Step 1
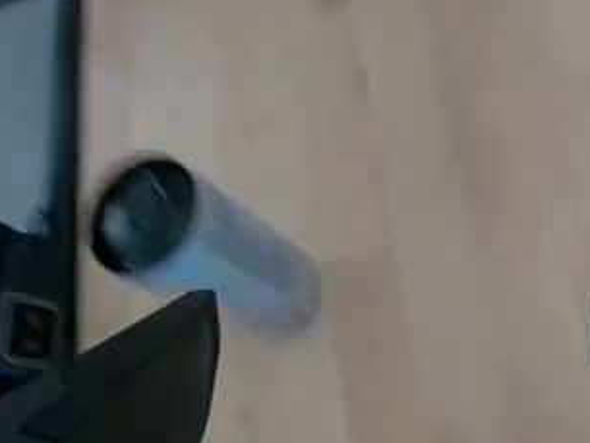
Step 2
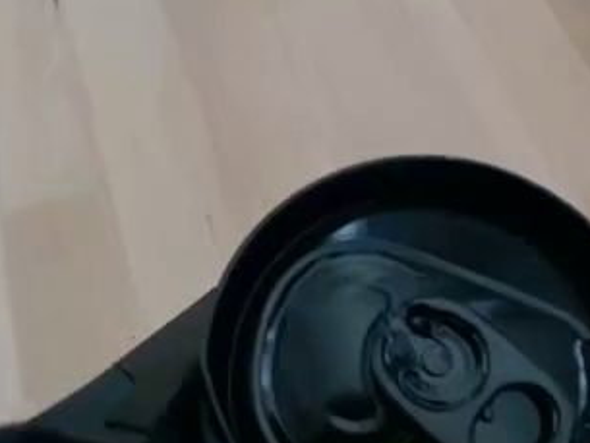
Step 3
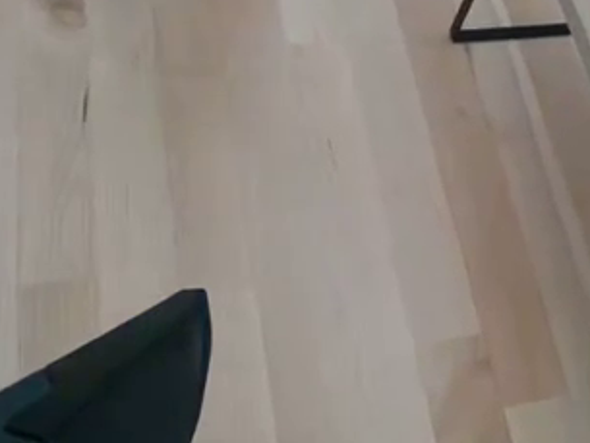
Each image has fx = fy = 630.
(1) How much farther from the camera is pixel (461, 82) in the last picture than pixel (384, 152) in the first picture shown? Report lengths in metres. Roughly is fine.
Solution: 0.07 meters.
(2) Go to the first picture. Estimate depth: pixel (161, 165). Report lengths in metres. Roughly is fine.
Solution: 0.28 meters.
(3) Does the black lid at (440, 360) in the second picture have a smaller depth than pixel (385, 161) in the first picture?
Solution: Yes.
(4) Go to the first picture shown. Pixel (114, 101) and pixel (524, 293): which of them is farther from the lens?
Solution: Pixel (114, 101).
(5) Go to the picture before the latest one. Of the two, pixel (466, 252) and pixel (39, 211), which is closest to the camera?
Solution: Pixel (466, 252).
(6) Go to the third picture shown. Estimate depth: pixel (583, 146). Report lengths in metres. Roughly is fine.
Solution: 0.46 meters.
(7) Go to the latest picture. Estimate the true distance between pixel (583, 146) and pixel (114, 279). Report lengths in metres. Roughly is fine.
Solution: 0.35 meters.
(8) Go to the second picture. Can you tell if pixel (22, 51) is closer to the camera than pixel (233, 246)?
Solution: No.
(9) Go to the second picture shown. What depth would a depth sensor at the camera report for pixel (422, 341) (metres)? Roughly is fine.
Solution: 0.08 meters.
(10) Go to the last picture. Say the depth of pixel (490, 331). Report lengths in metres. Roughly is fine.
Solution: 0.40 meters.
